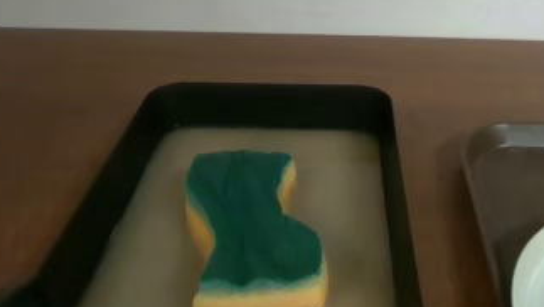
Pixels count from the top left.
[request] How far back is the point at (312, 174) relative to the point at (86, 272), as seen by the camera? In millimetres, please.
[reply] About 68 millimeters.
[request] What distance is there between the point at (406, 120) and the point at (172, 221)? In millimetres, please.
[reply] Roughly 212 millimeters in a straight line.
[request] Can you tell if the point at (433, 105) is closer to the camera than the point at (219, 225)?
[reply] no
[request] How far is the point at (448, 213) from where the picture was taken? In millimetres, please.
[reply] Roughly 359 millimeters.
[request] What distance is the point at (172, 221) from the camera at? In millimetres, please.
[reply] Around 366 millimeters.
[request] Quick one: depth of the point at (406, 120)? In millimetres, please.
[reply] Maybe 456 millimeters.
